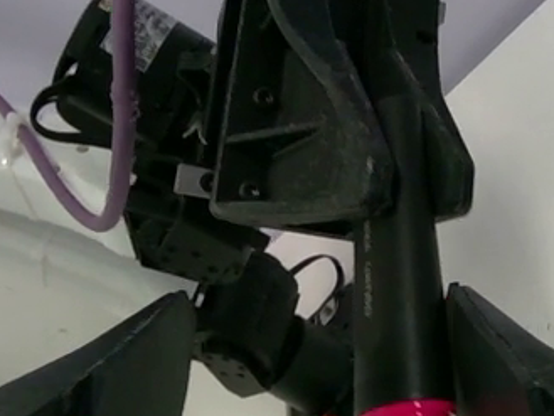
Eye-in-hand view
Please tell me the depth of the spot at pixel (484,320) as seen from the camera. 116 mm.
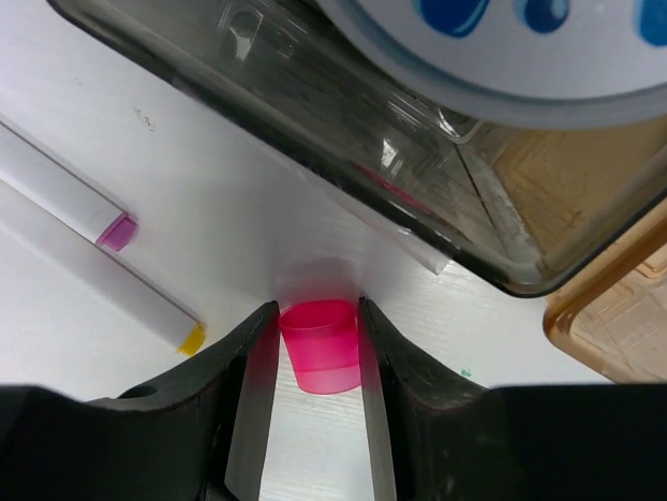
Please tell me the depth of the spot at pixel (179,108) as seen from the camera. 120 mm.
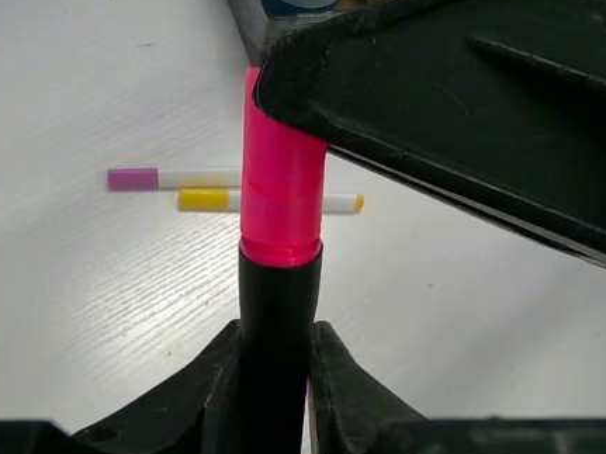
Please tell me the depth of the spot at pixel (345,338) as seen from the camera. 336 mm.
